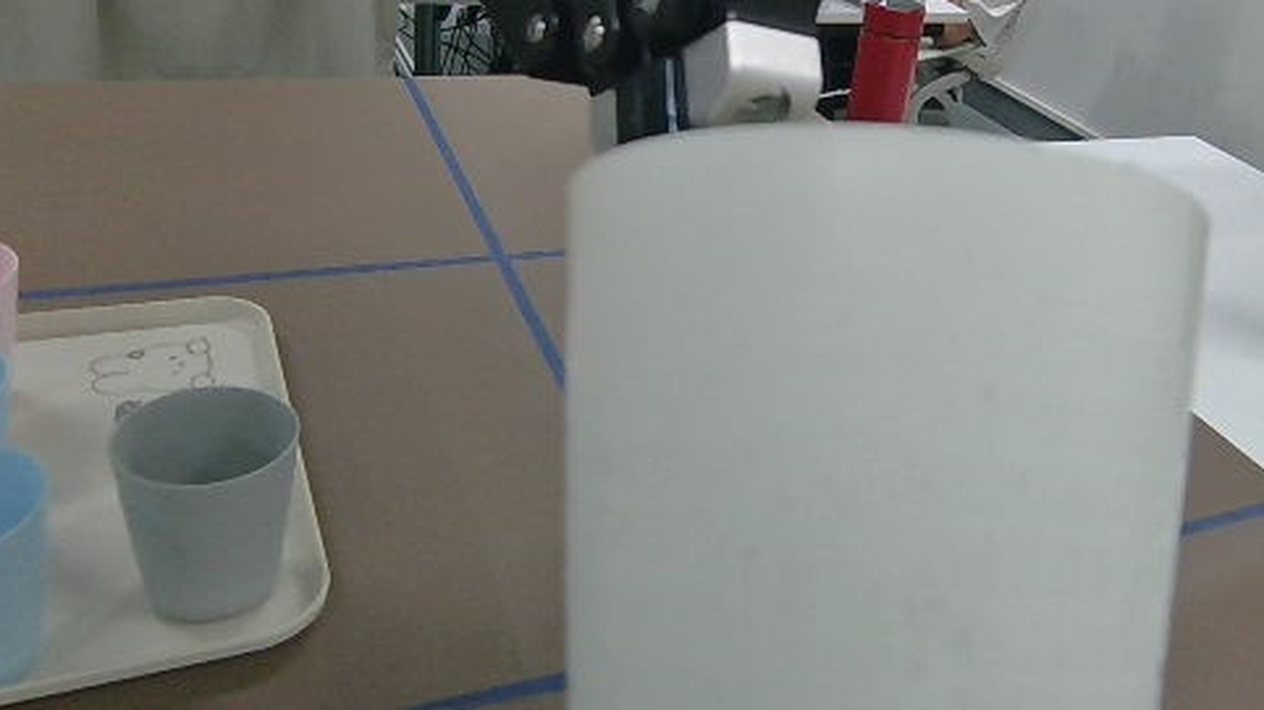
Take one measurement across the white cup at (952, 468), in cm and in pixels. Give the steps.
Physical span ≈ 7.6 cm
Endpoints: (565, 468), (1186, 468)
Span in the image = 1186 - 565 = 621 px
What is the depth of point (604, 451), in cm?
14.4
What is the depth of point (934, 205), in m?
0.13
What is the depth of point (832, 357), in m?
0.13
